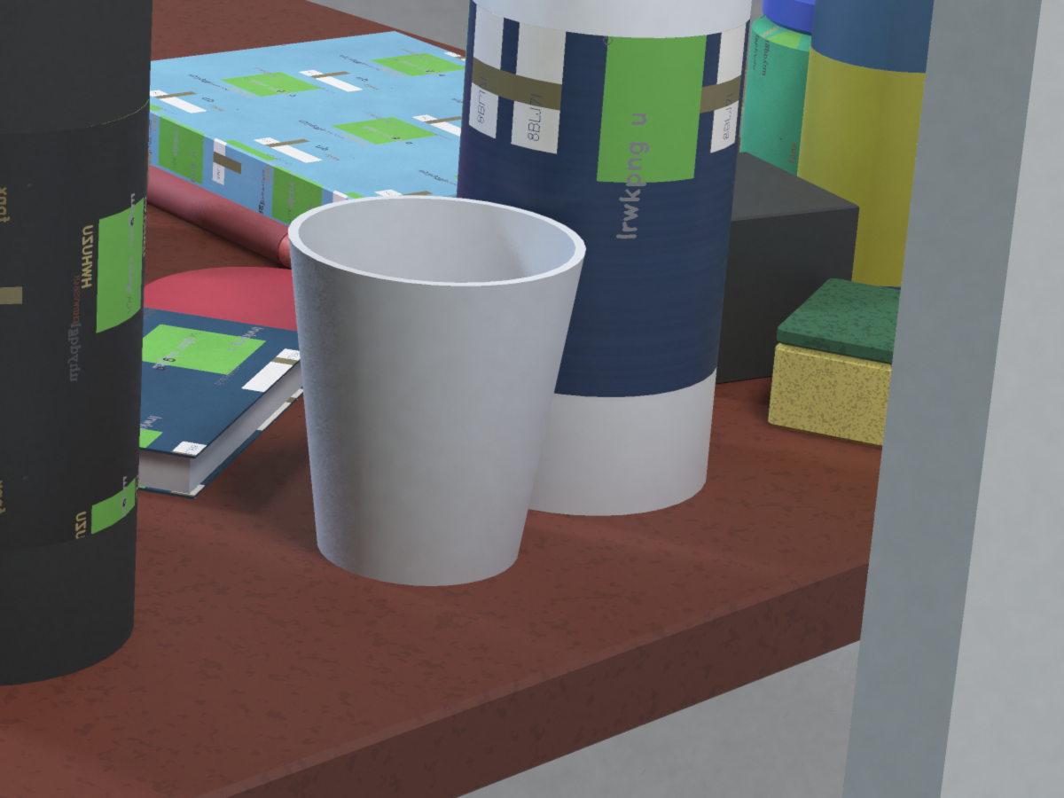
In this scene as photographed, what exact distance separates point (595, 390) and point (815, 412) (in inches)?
4.74

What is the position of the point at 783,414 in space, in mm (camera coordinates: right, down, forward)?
(86, 5, 1094)

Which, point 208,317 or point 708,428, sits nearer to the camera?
point 708,428

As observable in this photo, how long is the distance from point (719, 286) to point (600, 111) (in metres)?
0.081

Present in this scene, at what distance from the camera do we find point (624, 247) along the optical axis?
98.2cm

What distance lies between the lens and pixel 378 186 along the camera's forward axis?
1.233 m

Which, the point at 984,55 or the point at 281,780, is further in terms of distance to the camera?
the point at 281,780

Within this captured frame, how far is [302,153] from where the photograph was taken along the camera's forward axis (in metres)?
1.269

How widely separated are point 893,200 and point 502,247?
0.261 meters

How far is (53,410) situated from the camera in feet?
2.774

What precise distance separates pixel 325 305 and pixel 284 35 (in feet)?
2.207

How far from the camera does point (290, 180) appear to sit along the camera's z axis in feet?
4.084

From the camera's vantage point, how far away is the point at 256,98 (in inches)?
52.85

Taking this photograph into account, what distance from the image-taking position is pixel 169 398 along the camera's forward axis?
3.421 feet

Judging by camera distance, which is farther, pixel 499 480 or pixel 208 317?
pixel 208 317

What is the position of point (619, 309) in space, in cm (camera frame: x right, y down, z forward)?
(2.7, -2.8, 98.9)

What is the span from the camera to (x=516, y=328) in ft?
3.017
